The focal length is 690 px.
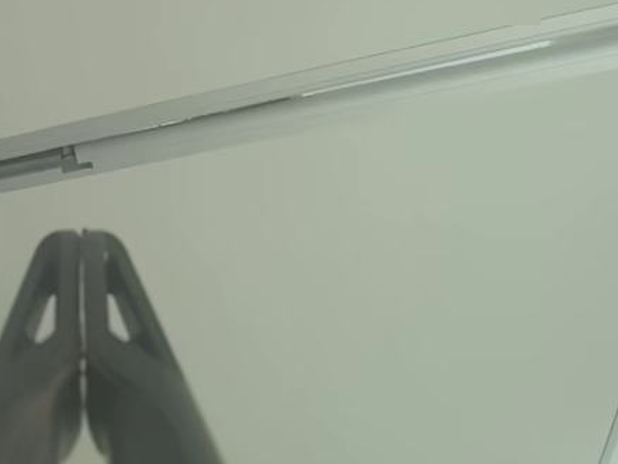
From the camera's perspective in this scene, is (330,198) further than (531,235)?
No

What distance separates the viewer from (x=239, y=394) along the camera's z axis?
1071mm

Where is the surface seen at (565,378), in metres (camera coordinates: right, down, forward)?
(0.402, 0.235, 1.291)

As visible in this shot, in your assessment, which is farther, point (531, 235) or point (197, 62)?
point (531, 235)

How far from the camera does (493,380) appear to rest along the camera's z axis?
1237 mm

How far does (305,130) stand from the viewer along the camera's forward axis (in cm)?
84.2

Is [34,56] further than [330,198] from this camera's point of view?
No

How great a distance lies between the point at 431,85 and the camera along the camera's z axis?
0.867 metres

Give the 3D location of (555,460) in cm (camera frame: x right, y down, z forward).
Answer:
(43.3, 41.2, 144.4)

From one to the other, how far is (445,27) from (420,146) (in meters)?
0.154

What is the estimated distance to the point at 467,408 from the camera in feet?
4.148

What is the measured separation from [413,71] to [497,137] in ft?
0.537

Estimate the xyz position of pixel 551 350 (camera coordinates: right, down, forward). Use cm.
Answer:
(36.5, 18.1, 123.4)

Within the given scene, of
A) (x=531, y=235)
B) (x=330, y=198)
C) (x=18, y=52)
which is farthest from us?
(x=531, y=235)

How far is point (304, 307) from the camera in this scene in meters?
1.008

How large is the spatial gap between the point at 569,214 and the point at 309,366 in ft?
1.339

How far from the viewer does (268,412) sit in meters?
1.114

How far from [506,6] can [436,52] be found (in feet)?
0.276

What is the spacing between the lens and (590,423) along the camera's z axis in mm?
1397

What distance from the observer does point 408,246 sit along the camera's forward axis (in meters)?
1.004

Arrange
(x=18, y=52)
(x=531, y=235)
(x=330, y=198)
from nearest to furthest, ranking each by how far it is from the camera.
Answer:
(x=18, y=52) → (x=330, y=198) → (x=531, y=235)

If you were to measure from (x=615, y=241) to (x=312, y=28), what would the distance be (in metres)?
0.597

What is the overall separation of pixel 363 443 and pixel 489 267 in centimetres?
37.5
